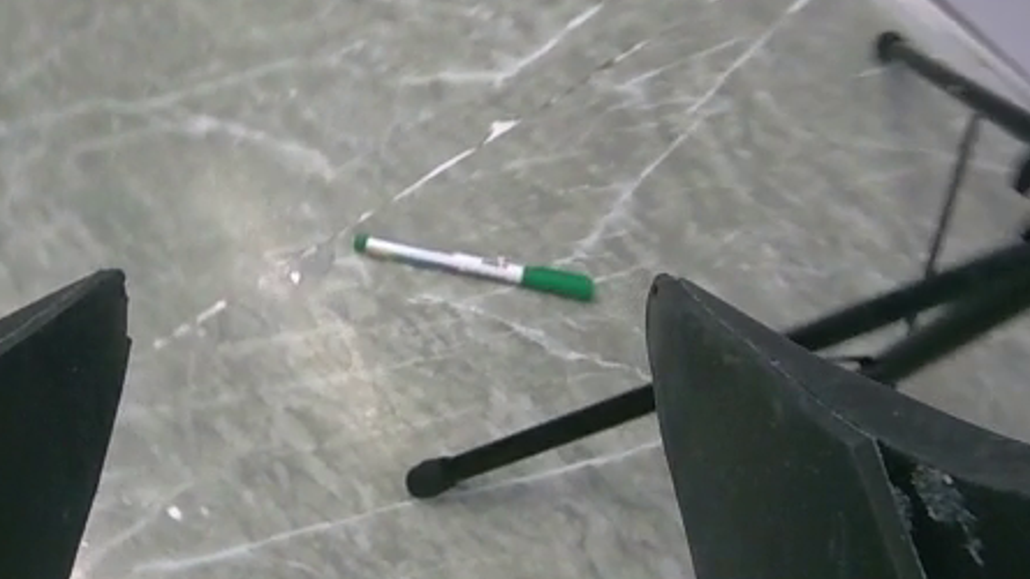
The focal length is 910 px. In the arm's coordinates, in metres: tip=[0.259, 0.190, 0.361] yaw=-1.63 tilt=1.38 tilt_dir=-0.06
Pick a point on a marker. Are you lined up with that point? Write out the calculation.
Marker: pixel (542, 279)
Spot straight below the gripper: (401, 557)
Offset right in the picture ≈ 0.079 m
Offset up in the picture ≈ 0.151 m
Picture right, in the arm's axes = (cos(yaw), sin(yaw)) = (cos(-1.63), sin(-1.63)) = (-0.059, -0.998)
Picture up, in the arm's axes = (-sin(yaw), cos(yaw)) = (0.998, -0.059)
Move = offset right × picture right + offset up × picture up = 0.079 × (-0.059, -0.998) + 0.151 × (0.998, -0.059) = (0.146, -0.088) m
Target = tip + move = (0.259, 0.190) + (0.146, -0.088) = (0.405, 0.102) m
Distance to move = √(0.146² + (-0.088)²) = 0.170 m
Lined up (within 0.02 m)? 0.170 ≥ 0.02, so no
